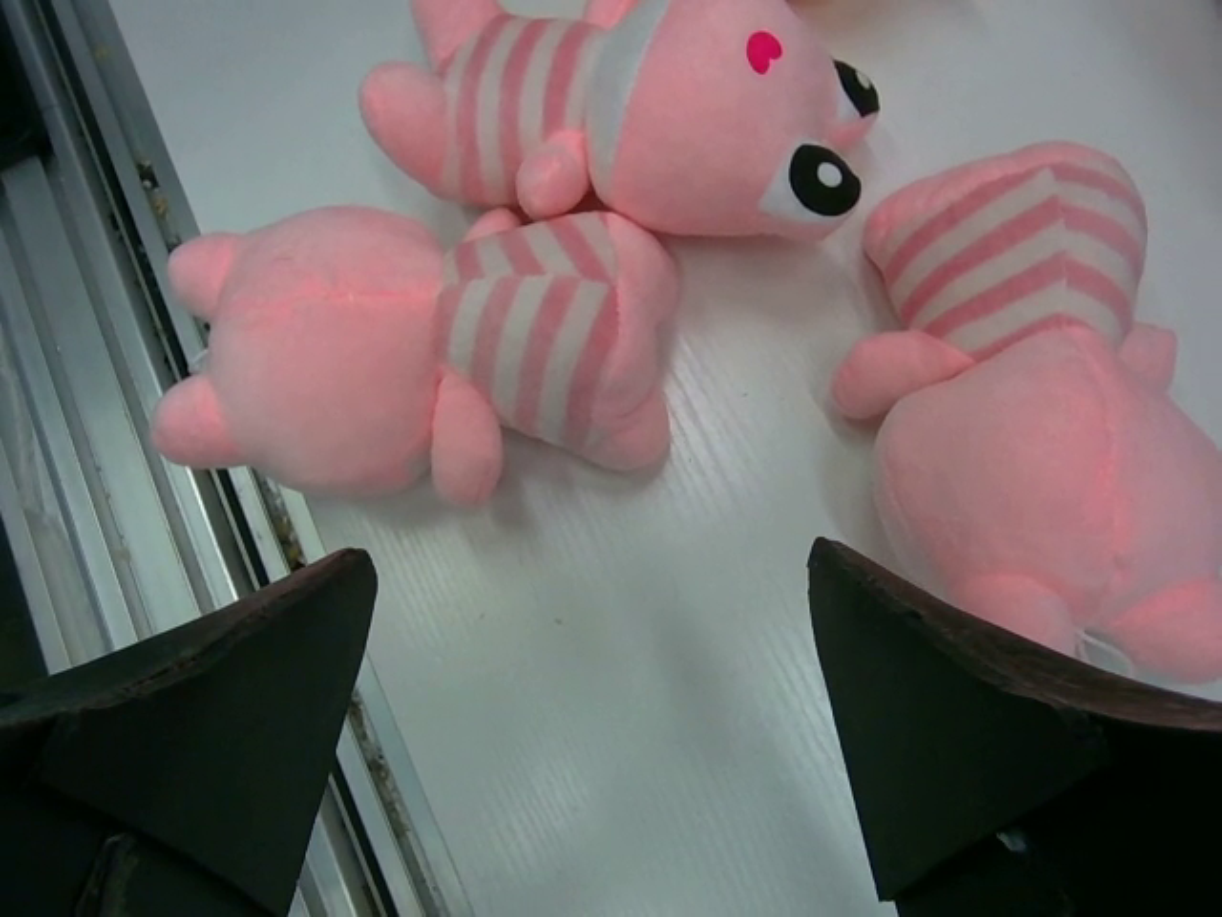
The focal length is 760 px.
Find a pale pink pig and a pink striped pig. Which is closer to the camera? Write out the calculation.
Pale pink pig: pixel (1051, 491), depth: about 22.2 cm
Pink striped pig: pixel (707, 115), depth: about 25.9 cm
Depths: 22.2 < 25.9
Closer to the camera: pale pink pig
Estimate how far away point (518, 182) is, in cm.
27.9
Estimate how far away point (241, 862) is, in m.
0.096
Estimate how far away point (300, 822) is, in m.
0.115
